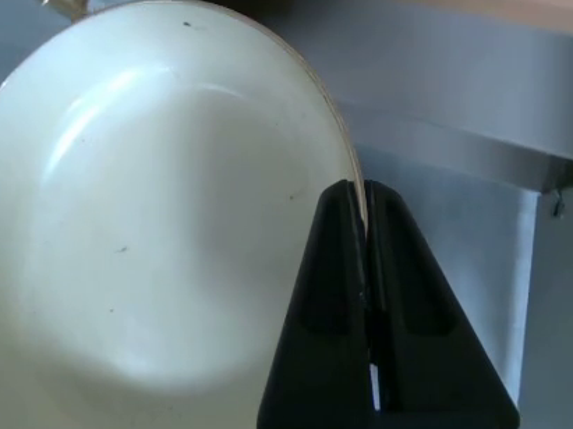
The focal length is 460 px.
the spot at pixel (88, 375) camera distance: 17.4 cm
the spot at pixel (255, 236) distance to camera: 16.5 cm
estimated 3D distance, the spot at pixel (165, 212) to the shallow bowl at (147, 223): 0.9 cm
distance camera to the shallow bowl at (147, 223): 17.9 cm
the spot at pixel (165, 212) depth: 17.7 cm
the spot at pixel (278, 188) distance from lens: 16.2 cm
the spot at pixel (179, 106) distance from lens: 17.2 cm
